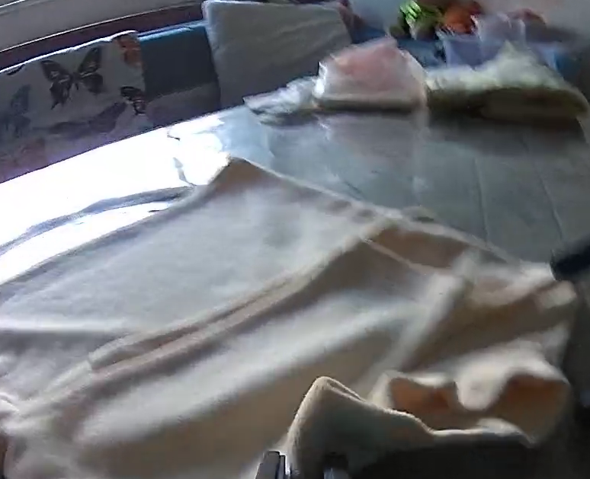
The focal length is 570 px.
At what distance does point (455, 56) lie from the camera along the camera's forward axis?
1.769m

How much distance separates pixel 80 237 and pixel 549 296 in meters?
0.346

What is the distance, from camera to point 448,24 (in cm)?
196.4

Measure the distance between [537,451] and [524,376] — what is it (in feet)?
0.106

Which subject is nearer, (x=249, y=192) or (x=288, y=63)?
(x=249, y=192)

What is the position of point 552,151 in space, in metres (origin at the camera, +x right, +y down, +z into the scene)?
(0.242, -0.091, 0.497)

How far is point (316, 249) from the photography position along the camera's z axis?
35.2 centimetres

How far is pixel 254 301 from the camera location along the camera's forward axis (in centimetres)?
28.4

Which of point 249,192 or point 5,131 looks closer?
point 249,192

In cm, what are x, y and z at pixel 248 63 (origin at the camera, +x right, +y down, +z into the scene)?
(-17.4, -66.3, 204.8)

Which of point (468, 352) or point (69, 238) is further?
point (69, 238)

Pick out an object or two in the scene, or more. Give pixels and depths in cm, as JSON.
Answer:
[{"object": "cream garment", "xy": [224, 318], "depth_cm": 27.5}]

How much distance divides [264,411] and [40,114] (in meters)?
1.799

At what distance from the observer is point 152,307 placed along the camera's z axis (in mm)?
318

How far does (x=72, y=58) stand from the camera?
1.768 metres

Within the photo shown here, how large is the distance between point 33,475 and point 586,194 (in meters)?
0.412

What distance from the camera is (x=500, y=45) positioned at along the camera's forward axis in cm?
160.2

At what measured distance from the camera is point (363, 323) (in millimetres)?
249
